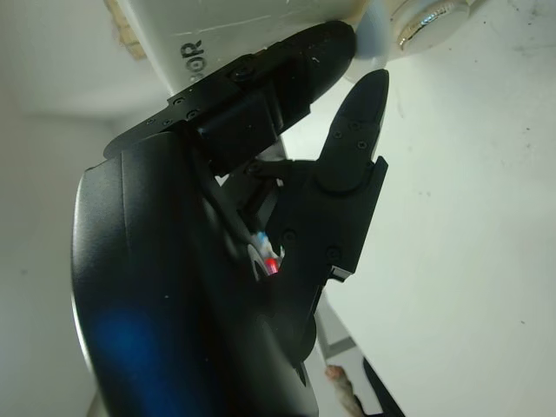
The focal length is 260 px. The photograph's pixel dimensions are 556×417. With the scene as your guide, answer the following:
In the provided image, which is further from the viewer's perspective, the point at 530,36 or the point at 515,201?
the point at 515,201

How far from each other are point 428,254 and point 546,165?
14.3cm

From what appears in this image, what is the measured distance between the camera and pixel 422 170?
22.1cm

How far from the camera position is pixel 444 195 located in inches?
8.25

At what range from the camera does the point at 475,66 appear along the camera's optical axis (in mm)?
150

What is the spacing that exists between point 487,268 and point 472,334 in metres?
0.09

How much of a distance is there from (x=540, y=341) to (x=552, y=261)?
7.1cm

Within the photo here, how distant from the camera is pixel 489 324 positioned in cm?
21.4

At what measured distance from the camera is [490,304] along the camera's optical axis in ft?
0.67

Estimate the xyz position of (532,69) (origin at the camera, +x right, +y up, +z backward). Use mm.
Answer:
(130, 66, -124)

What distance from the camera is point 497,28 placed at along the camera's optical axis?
13.0cm

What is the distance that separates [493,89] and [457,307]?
0.20 metres

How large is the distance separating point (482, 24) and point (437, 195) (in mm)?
123

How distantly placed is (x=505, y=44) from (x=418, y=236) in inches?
7.03

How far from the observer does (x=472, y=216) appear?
19.3 centimetres

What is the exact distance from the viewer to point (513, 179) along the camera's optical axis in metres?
0.15

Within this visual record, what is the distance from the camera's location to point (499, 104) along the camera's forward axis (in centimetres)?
14.6

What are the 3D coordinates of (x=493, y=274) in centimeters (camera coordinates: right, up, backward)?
(16.8, -5.5, -19.3)

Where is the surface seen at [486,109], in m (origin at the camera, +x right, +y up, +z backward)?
(0.130, 0.056, -0.154)
